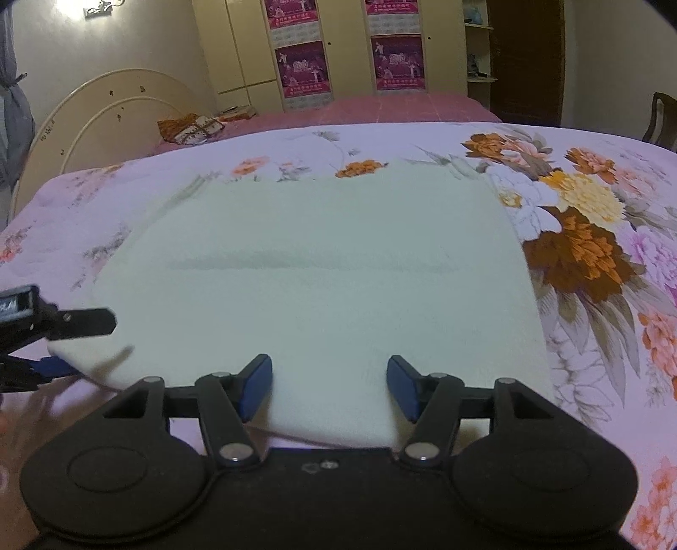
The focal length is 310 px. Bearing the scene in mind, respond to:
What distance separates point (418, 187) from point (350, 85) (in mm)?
2382

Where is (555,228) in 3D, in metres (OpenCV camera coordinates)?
(0.206, -0.055, 0.234)

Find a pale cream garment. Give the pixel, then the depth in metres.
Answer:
[321, 270], 0.203 metres

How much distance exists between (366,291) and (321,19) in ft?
8.42

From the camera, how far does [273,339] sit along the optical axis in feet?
0.55

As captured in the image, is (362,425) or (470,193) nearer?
(362,425)

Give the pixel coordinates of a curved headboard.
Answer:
(105, 114)

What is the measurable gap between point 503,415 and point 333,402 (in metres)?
0.09

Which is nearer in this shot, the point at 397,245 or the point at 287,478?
the point at 287,478

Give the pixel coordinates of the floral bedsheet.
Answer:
(593, 236)

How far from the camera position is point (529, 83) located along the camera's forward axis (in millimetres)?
2106

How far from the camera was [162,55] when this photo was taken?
148.6 cm

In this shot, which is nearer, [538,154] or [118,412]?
[118,412]

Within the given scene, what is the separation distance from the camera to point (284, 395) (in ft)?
0.48

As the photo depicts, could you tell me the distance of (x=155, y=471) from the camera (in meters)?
0.04

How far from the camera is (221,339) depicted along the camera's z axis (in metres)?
0.17

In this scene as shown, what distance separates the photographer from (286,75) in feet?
6.93

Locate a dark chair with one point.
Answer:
[660,118]

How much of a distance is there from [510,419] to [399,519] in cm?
4.1

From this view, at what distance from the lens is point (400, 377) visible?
112 millimetres

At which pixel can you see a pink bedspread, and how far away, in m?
(381,108), 1.496 m

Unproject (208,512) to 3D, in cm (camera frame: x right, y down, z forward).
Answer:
(-2.0, 3.7, 3.9)
